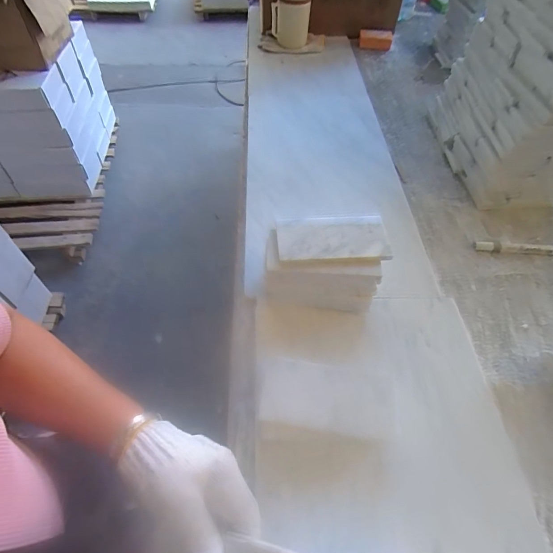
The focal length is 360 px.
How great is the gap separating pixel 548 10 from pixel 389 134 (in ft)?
1.029

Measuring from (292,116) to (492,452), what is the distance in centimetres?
70.8

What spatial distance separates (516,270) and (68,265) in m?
1.481

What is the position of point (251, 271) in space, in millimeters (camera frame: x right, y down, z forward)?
(-41, -8, 577)

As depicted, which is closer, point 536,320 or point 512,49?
point 536,320

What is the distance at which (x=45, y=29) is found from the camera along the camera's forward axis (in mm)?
995

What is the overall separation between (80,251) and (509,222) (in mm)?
1413

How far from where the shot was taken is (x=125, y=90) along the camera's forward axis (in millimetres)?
1805

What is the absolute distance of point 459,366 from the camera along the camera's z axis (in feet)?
1.610

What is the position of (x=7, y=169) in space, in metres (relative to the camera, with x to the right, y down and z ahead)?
(-1.000, -0.396, 1.289)

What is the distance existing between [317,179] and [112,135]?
1.277m

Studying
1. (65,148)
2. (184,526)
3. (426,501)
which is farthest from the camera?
(65,148)

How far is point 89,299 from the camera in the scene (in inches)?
53.86

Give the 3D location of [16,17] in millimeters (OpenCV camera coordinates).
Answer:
(-680, -676, 915)

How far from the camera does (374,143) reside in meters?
0.726

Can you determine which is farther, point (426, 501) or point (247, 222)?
point (247, 222)

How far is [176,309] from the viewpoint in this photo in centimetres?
150.8

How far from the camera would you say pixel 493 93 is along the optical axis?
2.132 feet

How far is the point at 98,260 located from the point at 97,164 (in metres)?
0.400

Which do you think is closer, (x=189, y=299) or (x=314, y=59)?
(x=314, y=59)

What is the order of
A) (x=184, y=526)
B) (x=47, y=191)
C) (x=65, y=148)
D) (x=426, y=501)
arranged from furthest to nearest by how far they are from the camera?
(x=47, y=191), (x=65, y=148), (x=426, y=501), (x=184, y=526)

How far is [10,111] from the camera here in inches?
43.61

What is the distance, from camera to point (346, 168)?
69.6cm
